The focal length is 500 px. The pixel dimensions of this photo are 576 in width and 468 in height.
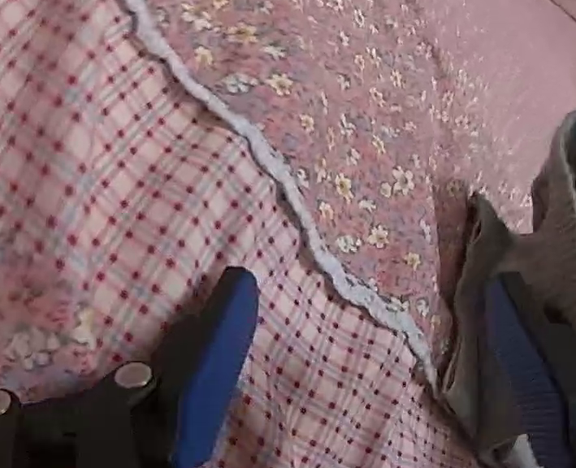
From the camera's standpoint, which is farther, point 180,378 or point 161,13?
point 161,13

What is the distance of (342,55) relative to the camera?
24.4 cm

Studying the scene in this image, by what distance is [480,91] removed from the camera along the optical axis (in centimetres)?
40.5

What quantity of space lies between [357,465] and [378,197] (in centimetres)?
12.1

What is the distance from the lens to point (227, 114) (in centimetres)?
17.2

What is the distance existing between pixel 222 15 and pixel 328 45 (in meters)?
0.068

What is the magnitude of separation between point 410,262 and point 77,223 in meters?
0.150

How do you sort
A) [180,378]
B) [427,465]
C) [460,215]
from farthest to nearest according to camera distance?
[460,215]
[427,465]
[180,378]

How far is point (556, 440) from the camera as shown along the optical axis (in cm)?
6.8

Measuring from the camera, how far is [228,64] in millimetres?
180

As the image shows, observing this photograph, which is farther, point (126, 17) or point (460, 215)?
point (460, 215)

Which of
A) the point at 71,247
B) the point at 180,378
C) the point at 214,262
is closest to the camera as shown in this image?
the point at 180,378

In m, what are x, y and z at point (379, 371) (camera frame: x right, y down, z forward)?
(0.034, 0.055, 0.191)

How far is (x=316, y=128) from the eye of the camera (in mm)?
209

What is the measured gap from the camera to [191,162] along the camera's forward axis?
0.525 feet

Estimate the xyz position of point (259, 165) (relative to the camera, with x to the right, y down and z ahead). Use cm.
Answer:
(-1.0, -2.4, 17.6)

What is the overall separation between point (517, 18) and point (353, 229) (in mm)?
762

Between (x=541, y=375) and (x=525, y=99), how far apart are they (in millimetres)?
546

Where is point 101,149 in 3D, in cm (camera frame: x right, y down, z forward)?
(-5.7, -2.3, 14.4)

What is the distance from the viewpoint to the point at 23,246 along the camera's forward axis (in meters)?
0.113

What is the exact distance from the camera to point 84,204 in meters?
0.118

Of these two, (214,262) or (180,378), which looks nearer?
(180,378)

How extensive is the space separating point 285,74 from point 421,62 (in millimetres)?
159
